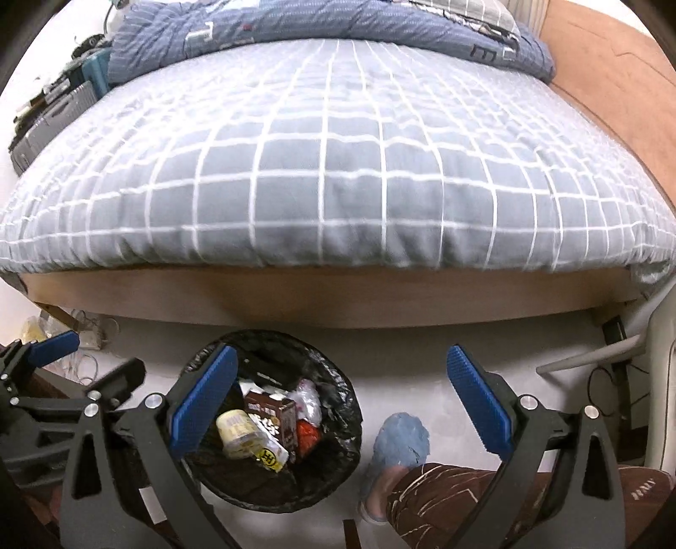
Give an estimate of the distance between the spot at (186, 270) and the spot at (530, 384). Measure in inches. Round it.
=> 33 inches.
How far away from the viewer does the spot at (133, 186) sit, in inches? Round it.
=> 7 inches.
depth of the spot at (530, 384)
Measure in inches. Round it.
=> 22 inches.
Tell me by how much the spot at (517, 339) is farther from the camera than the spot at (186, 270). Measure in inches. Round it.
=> 15 inches.
